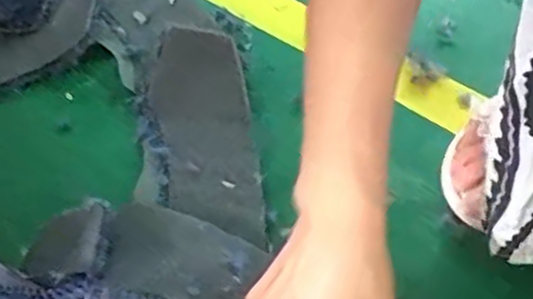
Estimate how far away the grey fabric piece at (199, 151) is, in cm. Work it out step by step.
Endpoints: (184, 27), (217, 227)
Physical size ~ 15.5 cm
Size in the image = sqrt((217 - 184)**2 + (227 - 27)**2) = 203 px
Focal length ~ 700 px
Distance from the camera = focal length * physical size / size in the image = 700 * 15.5 / 203 = 53.4 cm
